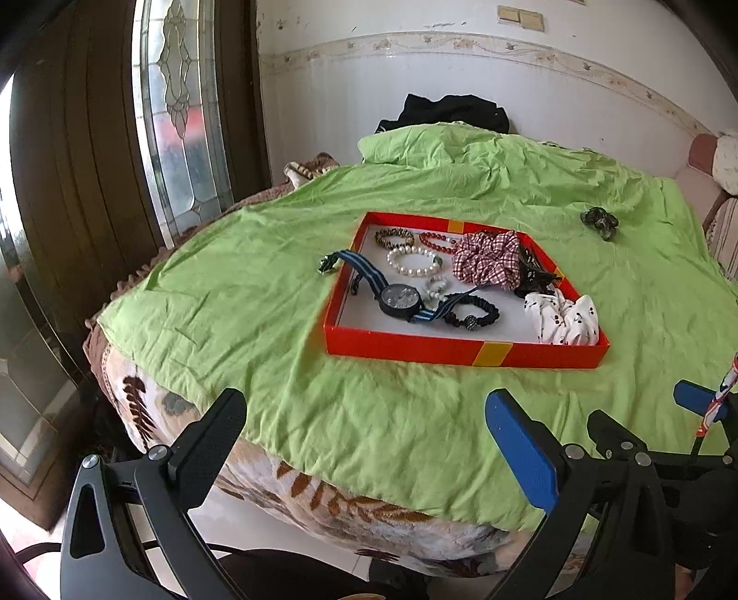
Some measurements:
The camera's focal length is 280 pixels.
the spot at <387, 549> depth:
225mm
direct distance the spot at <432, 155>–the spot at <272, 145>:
778mm
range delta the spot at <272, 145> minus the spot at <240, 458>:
859mm
